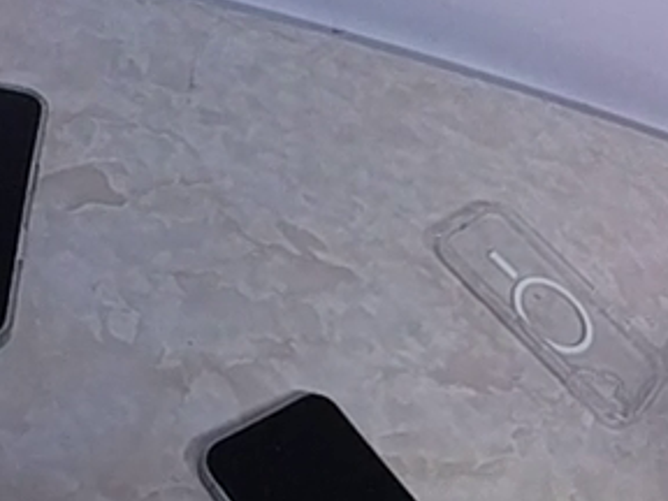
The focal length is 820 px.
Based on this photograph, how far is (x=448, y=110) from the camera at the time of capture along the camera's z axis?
0.562 meters

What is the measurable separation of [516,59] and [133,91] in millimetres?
343

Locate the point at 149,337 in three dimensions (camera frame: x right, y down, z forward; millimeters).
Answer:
(-78, 37, 340)

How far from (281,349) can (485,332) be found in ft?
0.395

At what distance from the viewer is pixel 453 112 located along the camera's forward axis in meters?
0.560

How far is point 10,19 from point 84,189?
0.135 meters

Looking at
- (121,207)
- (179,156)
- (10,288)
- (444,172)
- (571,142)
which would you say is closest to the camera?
(10,288)

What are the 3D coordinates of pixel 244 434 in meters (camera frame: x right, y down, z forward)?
(-0.035, 0.073, 0.319)

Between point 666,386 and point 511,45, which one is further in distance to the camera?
point 511,45

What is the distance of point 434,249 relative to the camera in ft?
1.494

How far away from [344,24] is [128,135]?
246mm

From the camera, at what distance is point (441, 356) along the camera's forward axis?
1.320 feet

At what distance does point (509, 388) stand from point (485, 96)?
0.266 metres

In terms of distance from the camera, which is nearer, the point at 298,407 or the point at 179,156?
the point at 298,407

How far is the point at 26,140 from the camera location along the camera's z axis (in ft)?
1.199

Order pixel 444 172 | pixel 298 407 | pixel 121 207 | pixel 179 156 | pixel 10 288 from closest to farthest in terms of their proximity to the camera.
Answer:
pixel 10 288 → pixel 298 407 → pixel 121 207 → pixel 179 156 → pixel 444 172

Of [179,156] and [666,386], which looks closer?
[179,156]

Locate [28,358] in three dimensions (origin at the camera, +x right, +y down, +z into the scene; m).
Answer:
(-0.120, 0.043, 0.308)

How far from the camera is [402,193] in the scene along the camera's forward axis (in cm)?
47.7

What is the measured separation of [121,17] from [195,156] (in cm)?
12.1

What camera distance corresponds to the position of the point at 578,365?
17.22 inches

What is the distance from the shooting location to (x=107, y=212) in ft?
1.226

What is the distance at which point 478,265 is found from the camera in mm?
462
